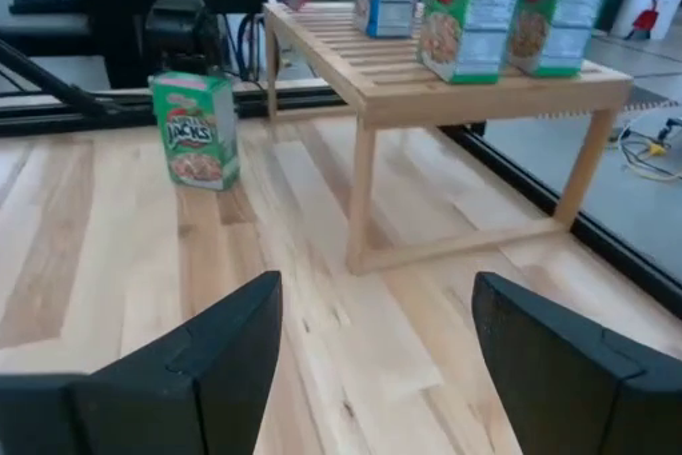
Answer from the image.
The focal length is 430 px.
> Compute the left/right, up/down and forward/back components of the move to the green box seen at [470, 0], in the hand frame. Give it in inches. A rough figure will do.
right by 3, up by 4, forward by 9
